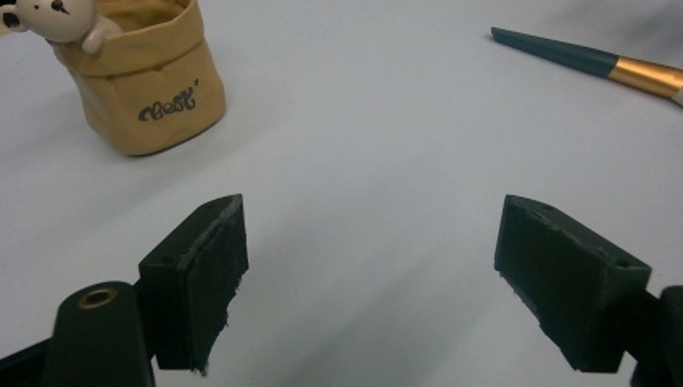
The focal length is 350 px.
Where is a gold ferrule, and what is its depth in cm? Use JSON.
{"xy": [656, 78], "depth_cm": 26.0}
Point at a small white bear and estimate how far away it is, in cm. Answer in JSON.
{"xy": [65, 20], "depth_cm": 14.7}
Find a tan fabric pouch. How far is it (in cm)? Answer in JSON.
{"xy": [149, 83], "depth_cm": 18.7}
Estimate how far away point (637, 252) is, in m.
0.193
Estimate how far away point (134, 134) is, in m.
0.205
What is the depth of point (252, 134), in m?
0.237
